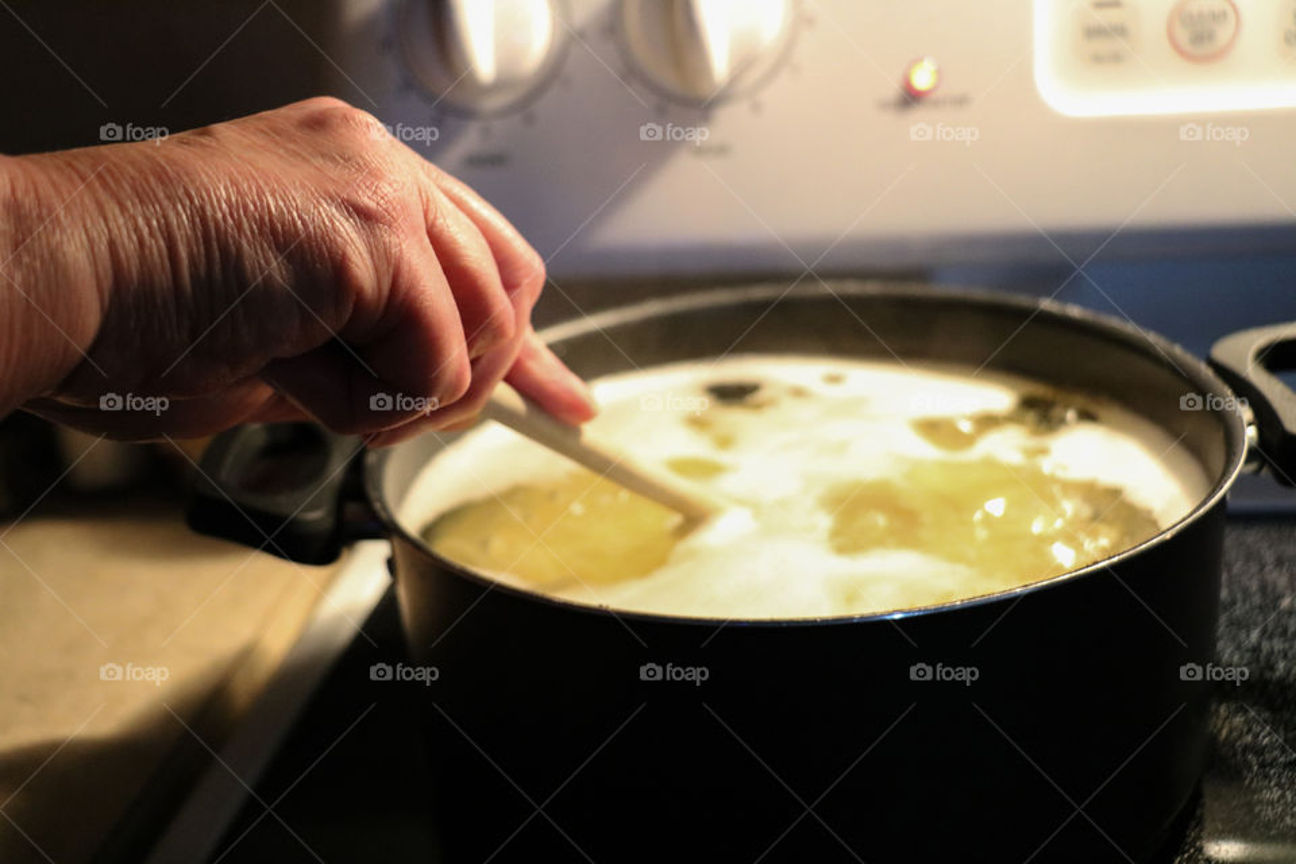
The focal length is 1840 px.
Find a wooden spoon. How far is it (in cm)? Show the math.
Position in the image: (601, 455)
Edges: (490, 398), (717, 515)
Span in the image = √((717 - 490)² + (515 - 398)²) = 255 px
Physical span ≈ 7.2 cm
Depth = focal length · physical span / span in the image = 1840 · 7.2 / 255 = 52.0 cm
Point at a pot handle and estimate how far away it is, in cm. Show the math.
Position in the image: (282, 492)
Edges: (195, 479), (371, 510)
Span in the image = √((371 - 195)² + (510 - 479)²) = 179 px
Physical span ≈ 4.9 cm
Depth = focal length · physical span / span in the image = 1840 · 4.9 / 179 = 50.4 cm
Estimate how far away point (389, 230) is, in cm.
44.4
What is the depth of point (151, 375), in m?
0.431
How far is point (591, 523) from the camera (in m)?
0.546
